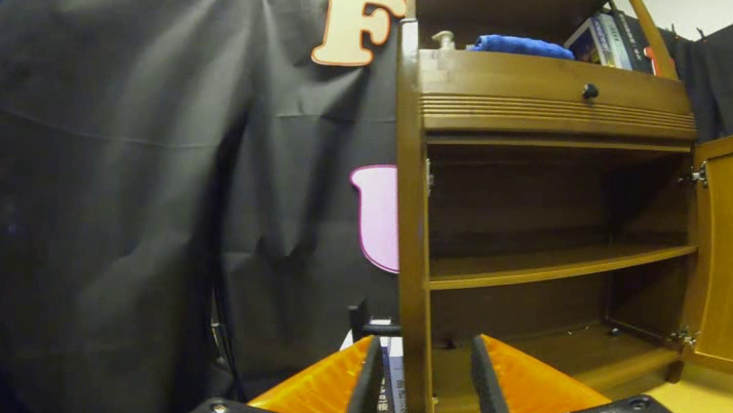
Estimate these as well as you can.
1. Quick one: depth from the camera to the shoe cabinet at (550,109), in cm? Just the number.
38.9
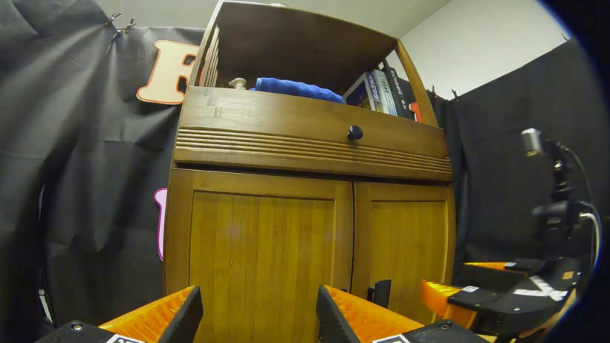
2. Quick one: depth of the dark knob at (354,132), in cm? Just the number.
36.8
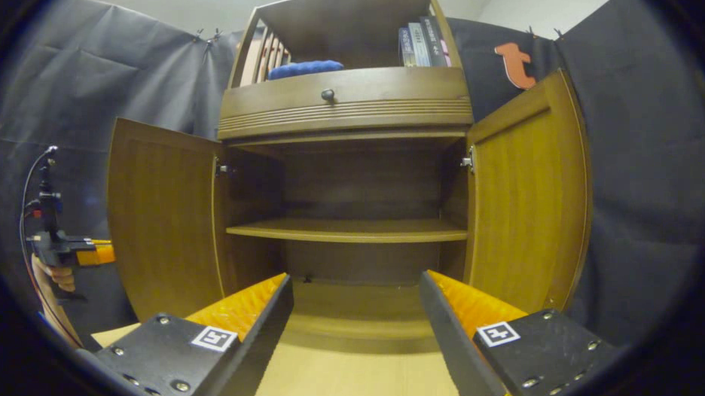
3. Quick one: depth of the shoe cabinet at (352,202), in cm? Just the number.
85.6
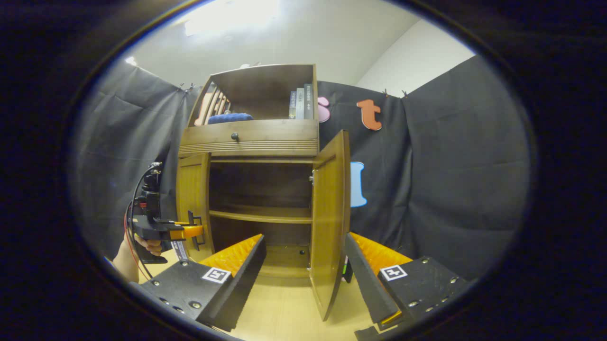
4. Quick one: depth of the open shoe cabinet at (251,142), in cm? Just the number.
48.9
